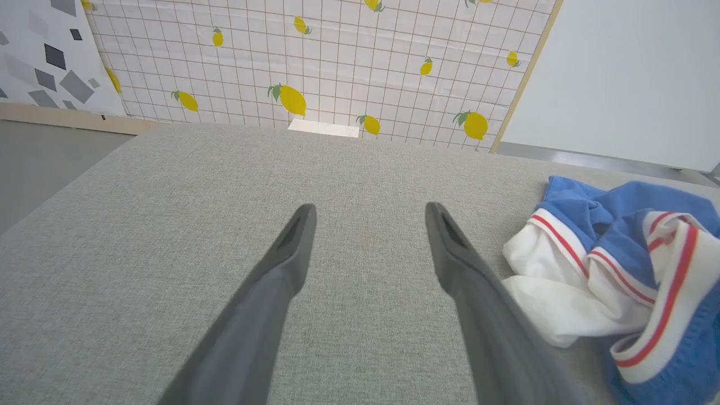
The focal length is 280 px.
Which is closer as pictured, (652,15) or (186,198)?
(186,198)

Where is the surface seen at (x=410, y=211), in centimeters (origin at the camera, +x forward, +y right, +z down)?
(26.5, 4.9, 1.9)

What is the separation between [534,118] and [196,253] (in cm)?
121.5

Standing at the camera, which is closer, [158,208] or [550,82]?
[158,208]

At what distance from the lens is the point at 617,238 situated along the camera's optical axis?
20.5cm

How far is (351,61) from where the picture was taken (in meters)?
0.78

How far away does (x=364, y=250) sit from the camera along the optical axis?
0.727 feet

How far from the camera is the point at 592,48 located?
34.92 inches

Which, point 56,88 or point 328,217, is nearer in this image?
point 328,217

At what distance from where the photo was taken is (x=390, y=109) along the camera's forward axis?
867 mm

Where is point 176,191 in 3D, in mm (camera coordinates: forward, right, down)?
(260, -177, -1)

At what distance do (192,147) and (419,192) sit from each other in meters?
0.28

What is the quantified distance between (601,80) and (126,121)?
5.567 ft

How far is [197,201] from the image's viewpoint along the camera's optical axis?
25.0 cm

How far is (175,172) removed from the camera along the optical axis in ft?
0.93

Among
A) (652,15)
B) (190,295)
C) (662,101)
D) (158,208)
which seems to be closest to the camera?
(190,295)

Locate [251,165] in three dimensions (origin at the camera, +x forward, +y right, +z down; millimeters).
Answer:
(304, -121, -30)

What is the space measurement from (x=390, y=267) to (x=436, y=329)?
54mm

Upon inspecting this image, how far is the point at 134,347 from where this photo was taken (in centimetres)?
15.2

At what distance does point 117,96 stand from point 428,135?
3.422 feet

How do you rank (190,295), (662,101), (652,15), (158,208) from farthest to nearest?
(662,101) → (652,15) → (158,208) → (190,295)

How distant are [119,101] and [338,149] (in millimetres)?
974

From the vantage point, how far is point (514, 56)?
0.76 metres
